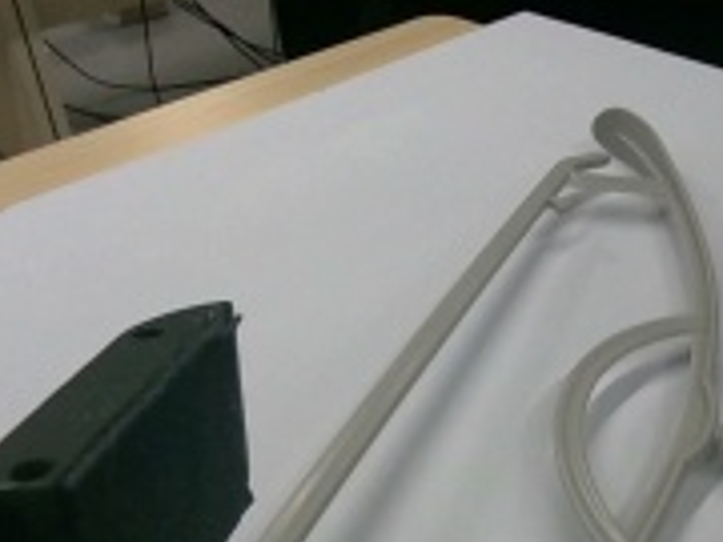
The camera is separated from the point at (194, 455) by 8.8 centimeters.
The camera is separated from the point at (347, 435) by 27.7 centimeters.
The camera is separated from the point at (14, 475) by 7.1 centimeters.
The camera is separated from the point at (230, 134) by 51.3 centimeters.
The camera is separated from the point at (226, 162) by 48.6 centimeters.
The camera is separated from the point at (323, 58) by 66.0 centimeters.
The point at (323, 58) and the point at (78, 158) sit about 19.9 centimeters from each other.
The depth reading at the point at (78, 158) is 55.0 centimeters.
